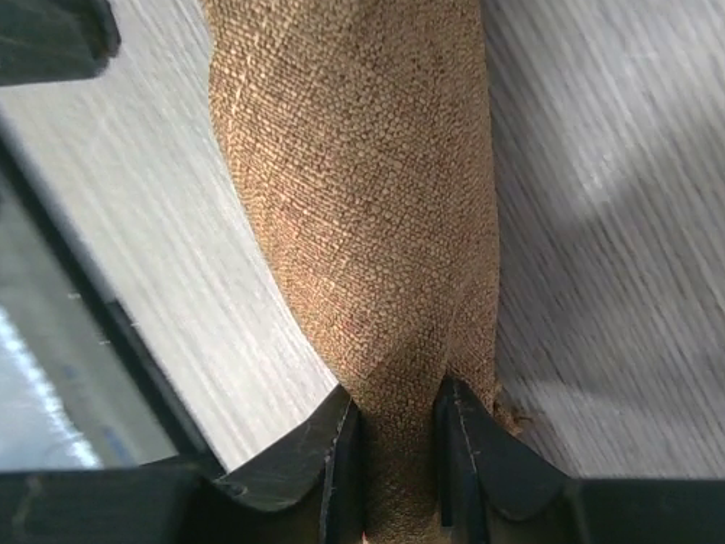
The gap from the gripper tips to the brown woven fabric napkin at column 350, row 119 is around 0.077 metres.
